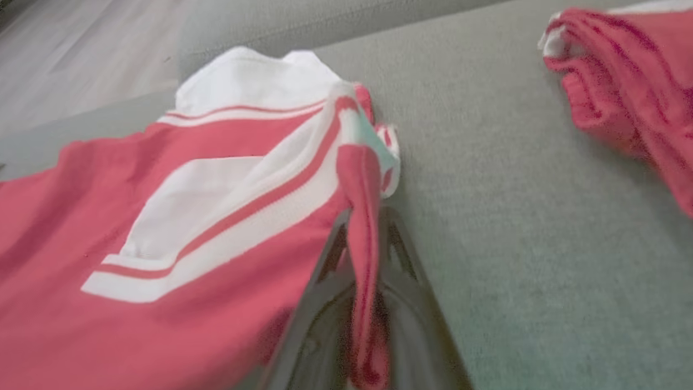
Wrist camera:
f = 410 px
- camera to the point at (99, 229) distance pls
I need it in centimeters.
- 24.4 cm.
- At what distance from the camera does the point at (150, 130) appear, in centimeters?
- 28.9 cm.
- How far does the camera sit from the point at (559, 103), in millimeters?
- 226 mm.
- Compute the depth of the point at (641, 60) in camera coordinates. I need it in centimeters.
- 16.5 cm.
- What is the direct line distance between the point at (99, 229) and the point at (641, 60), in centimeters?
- 29.0 cm.
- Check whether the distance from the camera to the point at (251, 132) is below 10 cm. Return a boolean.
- False
